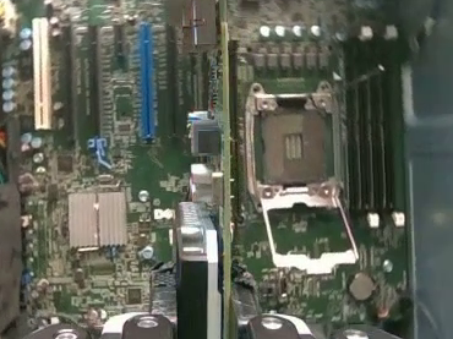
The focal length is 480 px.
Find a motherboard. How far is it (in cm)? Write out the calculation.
Pixel: (112, 97)
Edge pixels: (22, 157), (402, 130)
Apparent span = sqrt((402 - 22)**2 + (157 - 130)**2) = 381 px
True span ~ 30.6 cm
Distance from the camera = focal length * true span / apparent span = 480 * 30.6 / 381 = 38.6 cm
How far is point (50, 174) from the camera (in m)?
0.381
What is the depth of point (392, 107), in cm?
39.1
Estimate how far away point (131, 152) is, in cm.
38.4
